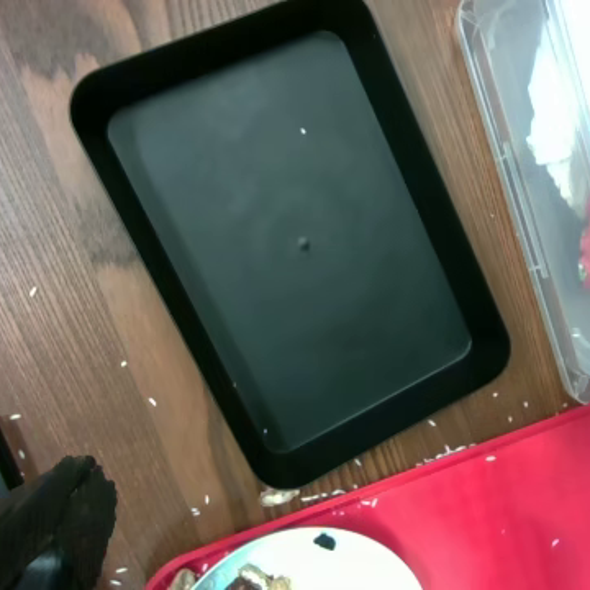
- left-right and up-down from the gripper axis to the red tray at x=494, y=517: 9.7 centimeters right; 25.4 centimeters down
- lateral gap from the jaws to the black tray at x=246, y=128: 7.7 centimeters left
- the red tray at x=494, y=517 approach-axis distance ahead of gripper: 21.6 centimeters
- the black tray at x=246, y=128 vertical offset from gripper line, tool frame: 1.8 centimeters up
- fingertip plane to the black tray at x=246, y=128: 28.7 centimeters
